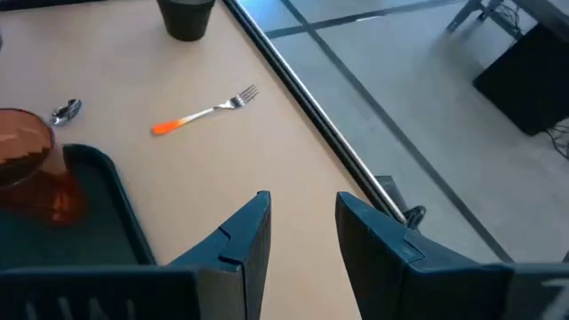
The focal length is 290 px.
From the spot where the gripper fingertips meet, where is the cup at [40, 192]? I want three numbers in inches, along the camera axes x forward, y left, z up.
(7.0, 10.0, -0.5)
